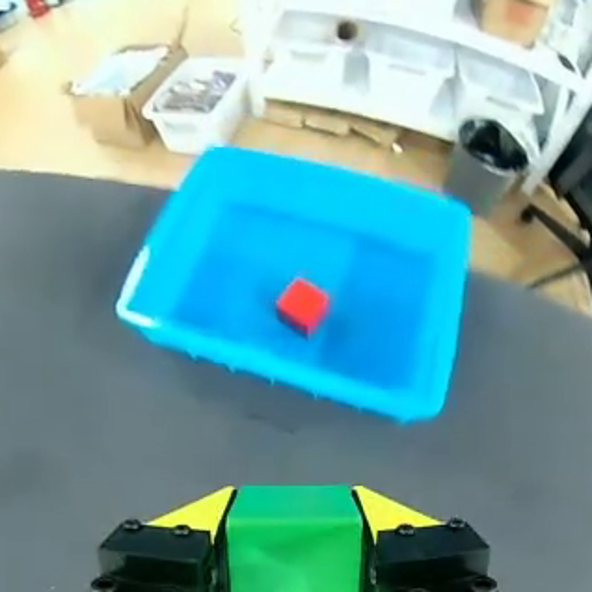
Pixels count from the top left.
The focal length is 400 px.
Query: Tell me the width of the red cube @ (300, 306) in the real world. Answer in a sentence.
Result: I'd put it at 1.4 inches.
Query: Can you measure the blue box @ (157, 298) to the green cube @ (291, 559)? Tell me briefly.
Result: Straight line: 9.8 inches.
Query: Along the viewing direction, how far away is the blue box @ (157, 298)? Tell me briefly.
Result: Estimated at 11.4 inches.
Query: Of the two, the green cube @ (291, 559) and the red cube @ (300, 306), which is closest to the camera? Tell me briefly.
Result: The green cube, I think.
